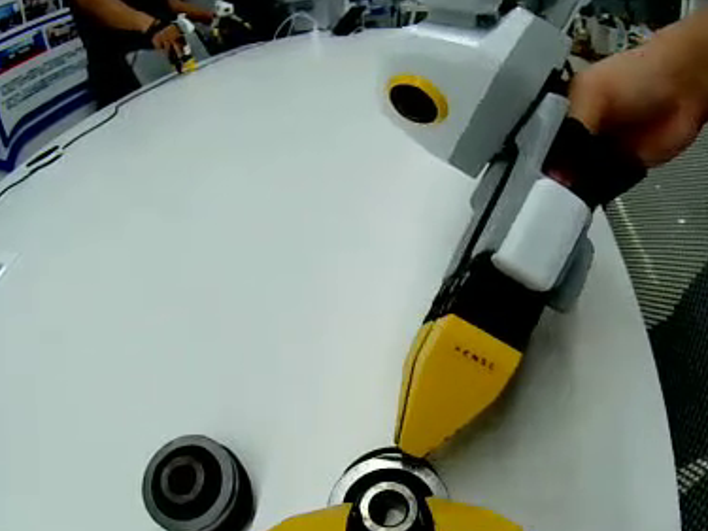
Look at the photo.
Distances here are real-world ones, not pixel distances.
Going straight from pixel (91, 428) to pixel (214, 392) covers 7.7 cm.
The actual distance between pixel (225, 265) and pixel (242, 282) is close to 2.5 cm.
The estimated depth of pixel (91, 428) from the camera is 16.6 cm.
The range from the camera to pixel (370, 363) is 18.2 cm.
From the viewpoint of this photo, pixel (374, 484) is 11.6 cm away.
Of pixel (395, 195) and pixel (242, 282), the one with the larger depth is pixel (395, 195).
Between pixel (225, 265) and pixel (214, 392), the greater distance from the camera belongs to pixel (225, 265).
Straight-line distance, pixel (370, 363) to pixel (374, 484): 7.1 cm.
